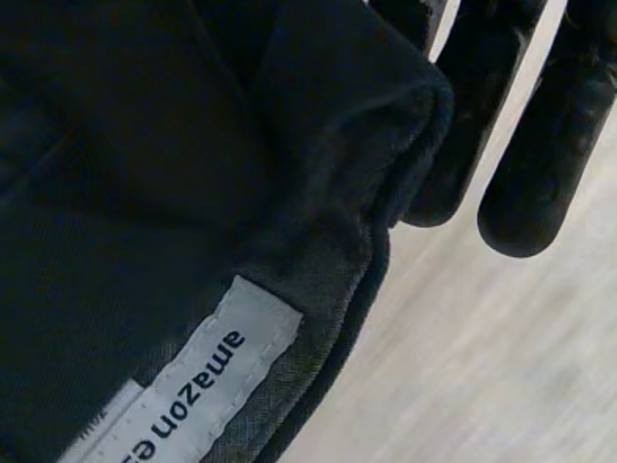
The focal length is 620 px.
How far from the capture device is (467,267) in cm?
68.7

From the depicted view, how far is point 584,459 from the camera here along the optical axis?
1.974 ft

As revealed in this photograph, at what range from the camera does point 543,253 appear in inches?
25.92

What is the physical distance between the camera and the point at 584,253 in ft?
2.11

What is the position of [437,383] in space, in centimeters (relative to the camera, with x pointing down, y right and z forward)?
(16.7, 14.1, 67.2)

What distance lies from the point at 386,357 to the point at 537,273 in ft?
0.62

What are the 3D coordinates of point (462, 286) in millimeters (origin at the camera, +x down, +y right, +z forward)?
(61, 172, 685)

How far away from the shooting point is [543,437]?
62.0 cm

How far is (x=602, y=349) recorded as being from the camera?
0.62m

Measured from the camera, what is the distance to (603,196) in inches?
25.44

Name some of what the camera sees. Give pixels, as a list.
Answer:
- waistband (305, 135)

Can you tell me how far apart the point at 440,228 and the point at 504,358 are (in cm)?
16.1

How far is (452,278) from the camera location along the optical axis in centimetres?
69.0
